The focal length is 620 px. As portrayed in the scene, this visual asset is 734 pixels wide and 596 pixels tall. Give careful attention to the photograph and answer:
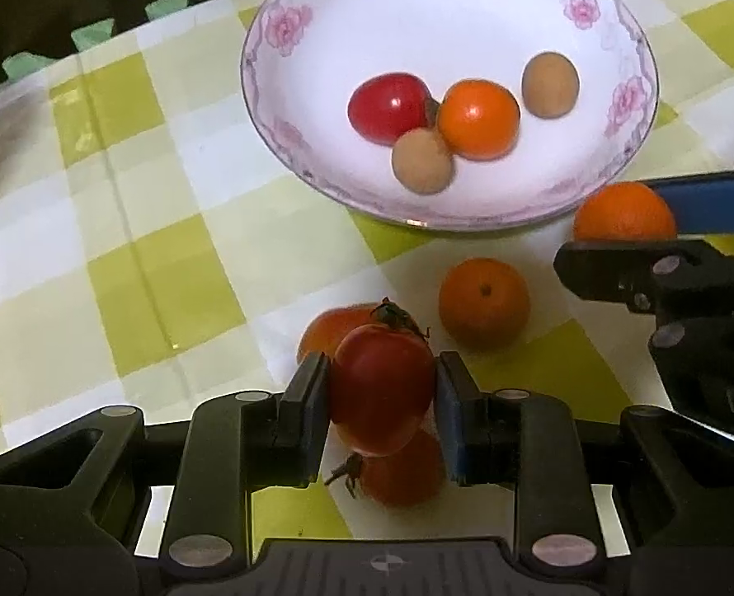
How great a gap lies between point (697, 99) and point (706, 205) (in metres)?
0.15

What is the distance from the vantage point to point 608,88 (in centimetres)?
25.4

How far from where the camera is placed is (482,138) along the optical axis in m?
0.24

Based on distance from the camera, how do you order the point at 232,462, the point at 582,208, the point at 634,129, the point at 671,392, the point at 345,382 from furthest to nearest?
the point at 634,129 → the point at 582,208 → the point at 345,382 → the point at 671,392 → the point at 232,462

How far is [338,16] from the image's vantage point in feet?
0.93

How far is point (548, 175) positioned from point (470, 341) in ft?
0.27

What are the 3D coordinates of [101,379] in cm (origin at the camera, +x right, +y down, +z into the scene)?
(-10.3, 3.4, 22.4)

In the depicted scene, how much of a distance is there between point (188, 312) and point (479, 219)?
0.383 feet

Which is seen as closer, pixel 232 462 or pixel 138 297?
pixel 232 462

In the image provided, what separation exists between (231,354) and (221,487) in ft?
0.50

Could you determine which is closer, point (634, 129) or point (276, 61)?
point (634, 129)

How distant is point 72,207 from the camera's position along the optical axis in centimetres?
25.8

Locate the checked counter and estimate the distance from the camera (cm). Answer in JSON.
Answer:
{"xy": [74, 197], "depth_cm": 26.0}

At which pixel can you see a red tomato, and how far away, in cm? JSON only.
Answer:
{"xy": [383, 389], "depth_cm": 14.2}

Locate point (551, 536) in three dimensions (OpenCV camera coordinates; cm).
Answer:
(2.0, 2.7, 6.4)

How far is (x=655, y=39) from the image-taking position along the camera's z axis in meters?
0.29

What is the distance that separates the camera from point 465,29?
28.6 cm

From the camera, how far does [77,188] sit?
26.2cm

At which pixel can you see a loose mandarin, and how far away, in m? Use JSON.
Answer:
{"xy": [483, 302], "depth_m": 0.211}

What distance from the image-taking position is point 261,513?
7.98 inches
